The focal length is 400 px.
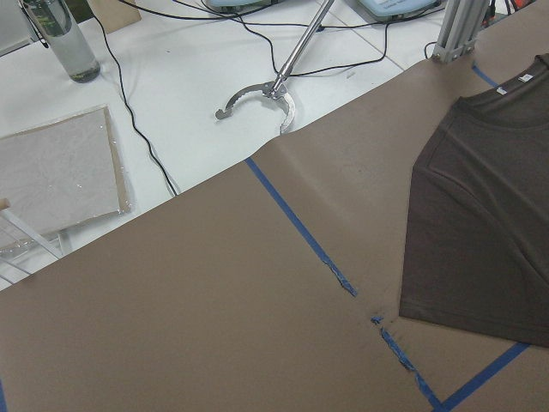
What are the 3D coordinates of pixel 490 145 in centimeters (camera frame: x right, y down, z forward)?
(31.1, -9.1, 57.5)

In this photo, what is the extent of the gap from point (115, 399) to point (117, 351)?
0.05 metres

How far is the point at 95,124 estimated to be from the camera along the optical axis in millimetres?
789

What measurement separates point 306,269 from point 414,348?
0.15m

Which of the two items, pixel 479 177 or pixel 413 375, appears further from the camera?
pixel 479 177

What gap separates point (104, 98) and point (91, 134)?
110 mm

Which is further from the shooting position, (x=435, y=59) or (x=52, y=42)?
(x=52, y=42)

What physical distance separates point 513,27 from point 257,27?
525mm

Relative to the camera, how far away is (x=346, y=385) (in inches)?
16.86

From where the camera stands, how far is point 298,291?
48.6 cm

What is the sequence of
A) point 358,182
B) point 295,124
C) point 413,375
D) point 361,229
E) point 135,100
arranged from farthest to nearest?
point 135,100, point 295,124, point 358,182, point 361,229, point 413,375

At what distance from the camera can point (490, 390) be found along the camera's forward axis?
41.5cm

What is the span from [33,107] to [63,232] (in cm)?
34.7

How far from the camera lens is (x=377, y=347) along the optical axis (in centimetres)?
44.6

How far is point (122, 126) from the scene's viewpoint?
2.616 ft

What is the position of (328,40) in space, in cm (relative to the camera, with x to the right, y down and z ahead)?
(12.0, -37.1, 88.3)

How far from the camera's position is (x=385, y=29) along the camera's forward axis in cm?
88.6

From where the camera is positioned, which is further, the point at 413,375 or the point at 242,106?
the point at 242,106

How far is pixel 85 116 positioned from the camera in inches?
31.66

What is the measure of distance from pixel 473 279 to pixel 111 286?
0.45m

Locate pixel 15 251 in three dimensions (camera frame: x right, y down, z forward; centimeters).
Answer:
(-41.7, 7.0, 63.8)

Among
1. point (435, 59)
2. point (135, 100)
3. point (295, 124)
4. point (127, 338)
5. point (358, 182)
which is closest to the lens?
point (127, 338)

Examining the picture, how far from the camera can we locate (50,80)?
0.89m
